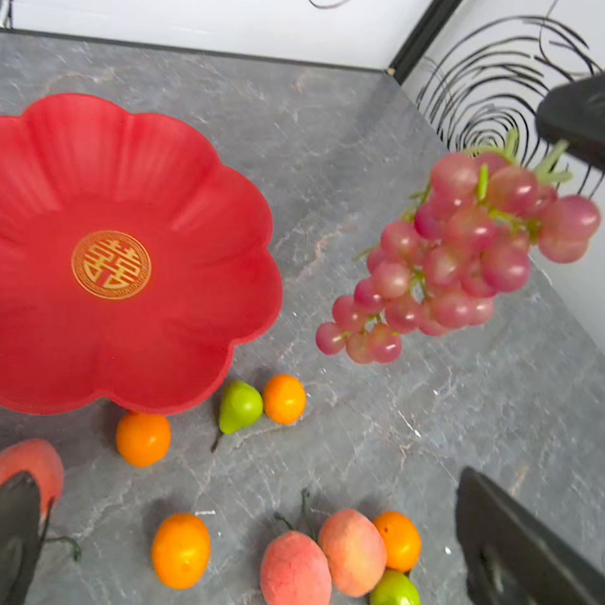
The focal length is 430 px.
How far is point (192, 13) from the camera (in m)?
0.553
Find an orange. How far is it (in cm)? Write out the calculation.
Position in the image: (183, 538)
Opposite edges: (151, 551), (209, 551)
Span in the image = 209 − 151 = 58 px
Physical span ≈ 3.2 cm
Depth = focal length × physical span / span in the image = 430 × 3.2 / 58 = 23.7 cm
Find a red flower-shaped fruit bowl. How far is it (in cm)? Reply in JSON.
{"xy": [81, 245], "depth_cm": 33.9}
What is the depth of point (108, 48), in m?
0.491
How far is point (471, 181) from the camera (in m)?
0.152
